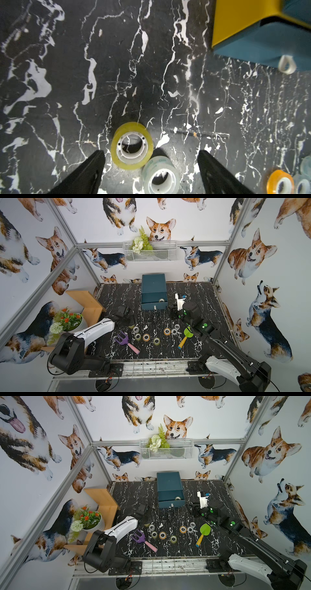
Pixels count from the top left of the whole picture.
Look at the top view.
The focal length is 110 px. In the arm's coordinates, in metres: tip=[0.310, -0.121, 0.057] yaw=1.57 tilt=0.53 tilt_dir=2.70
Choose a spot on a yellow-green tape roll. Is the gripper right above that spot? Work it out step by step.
Yellow-green tape roll: at (131, 127)
Spot straight below the gripper: (145, 140)
Gap right in the image ≈ -0.016 m
Gap up in the image ≈ 0.015 m
Image right, in the arm's axes = (cos(yaw), sin(yaw)) = (cos(1.57), sin(1.57)) = (0.001, 1.000)
Image up, in the arm's axes = (-sin(yaw), cos(yaw)) = (-1.000, 0.001)
Move = gap right × image right + gap up × image up = -0.016 × (0.001, 1.000) + 0.015 × (-1.000, 0.001) = (-0.015, -0.016) m
Goal = tip + move = (0.310, -0.121) + (-0.015, -0.016) = (0.295, -0.137) m
Length of the move = √((-0.015)² + (-0.016)²) = 0.022 m
Lined up (within 0.02 m)? 0.022 ≥ 0.02, so no
